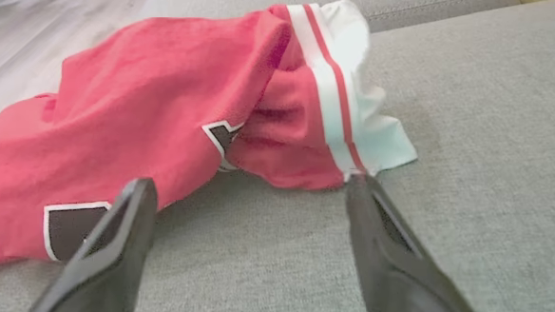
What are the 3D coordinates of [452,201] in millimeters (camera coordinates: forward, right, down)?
(219, 79, 21)

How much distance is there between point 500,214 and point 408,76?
0.456 feet

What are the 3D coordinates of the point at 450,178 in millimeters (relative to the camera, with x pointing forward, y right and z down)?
(231, 83, 11)

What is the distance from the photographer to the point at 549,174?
22.2 cm

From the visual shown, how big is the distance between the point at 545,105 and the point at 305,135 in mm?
145

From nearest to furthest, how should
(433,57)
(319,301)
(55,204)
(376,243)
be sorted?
1. (376,243)
2. (319,301)
3. (55,204)
4. (433,57)

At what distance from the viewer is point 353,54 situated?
0.236 m

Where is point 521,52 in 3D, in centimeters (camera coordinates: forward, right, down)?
(32.6, 16.4, -7.0)

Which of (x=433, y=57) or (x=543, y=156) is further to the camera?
(x=433, y=57)

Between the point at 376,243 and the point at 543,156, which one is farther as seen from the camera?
the point at 543,156

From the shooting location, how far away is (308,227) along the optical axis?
0.221 meters

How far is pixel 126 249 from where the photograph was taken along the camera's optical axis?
0.086m

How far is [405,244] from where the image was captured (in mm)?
90

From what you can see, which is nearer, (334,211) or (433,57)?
(334,211)

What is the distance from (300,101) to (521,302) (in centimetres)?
11.8

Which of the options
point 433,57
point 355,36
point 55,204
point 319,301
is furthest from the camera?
point 433,57

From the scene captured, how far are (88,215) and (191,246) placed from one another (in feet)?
0.164

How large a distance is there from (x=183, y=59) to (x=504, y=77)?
199mm

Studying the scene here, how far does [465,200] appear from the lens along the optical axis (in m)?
0.218

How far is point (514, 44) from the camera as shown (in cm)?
34.0

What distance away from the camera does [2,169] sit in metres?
0.222

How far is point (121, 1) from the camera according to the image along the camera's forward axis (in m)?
2.445

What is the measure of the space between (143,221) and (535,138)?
0.218 meters
